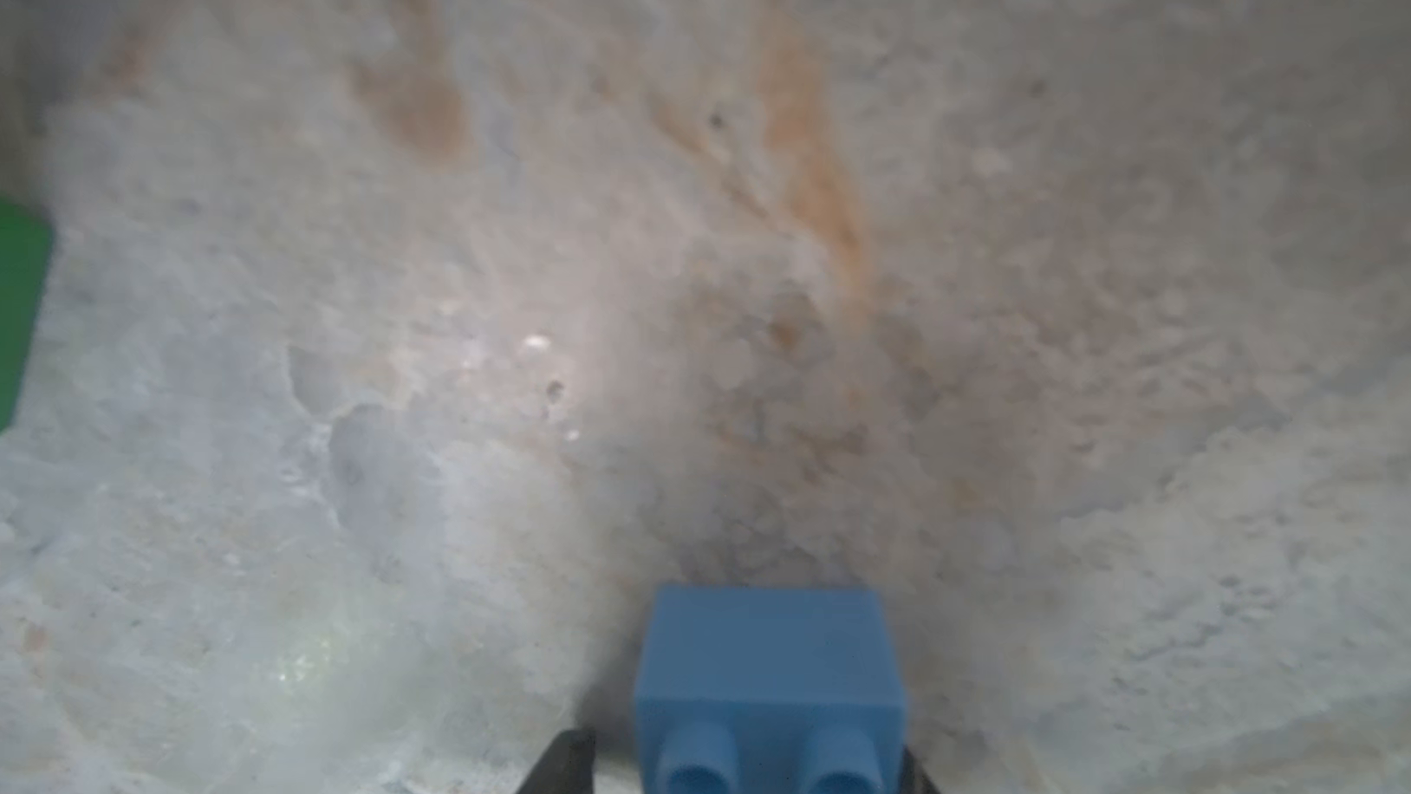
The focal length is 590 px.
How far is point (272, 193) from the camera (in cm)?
6.6
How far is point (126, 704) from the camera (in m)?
0.10
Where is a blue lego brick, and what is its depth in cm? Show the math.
Position in the image: (769, 691)
Endpoints: (639, 748), (902, 748)
Span in the image = 902 − 639 = 263 px
Physical span ≈ 3.2 cm
Distance from the camera = focal length × physical span ÷ span in the image = 590 × 3.2 ÷ 263 = 7.2 cm
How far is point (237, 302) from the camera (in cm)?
7.1
